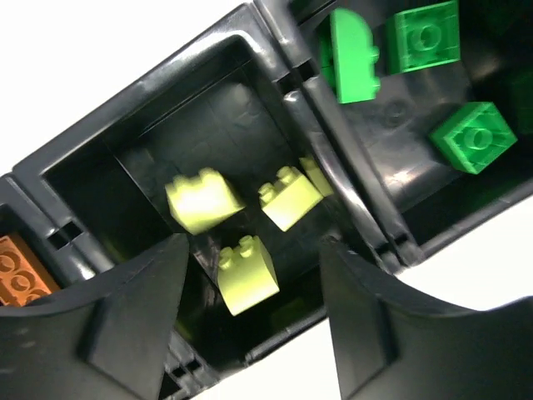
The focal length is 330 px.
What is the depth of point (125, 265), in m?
0.103
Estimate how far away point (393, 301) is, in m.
0.074
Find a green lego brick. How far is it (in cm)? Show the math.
Pixel: (476, 135)
Opposite edges: (455, 114), (493, 160)
Size in pixels = sqrt((493 - 455)**2 + (160 - 114)**2) = 60 px
True size ~ 3.6 cm
Distance = focal length * true size / size in pixels = 330 * 3.6 / 60 = 19.8 cm
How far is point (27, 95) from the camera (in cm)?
19.7
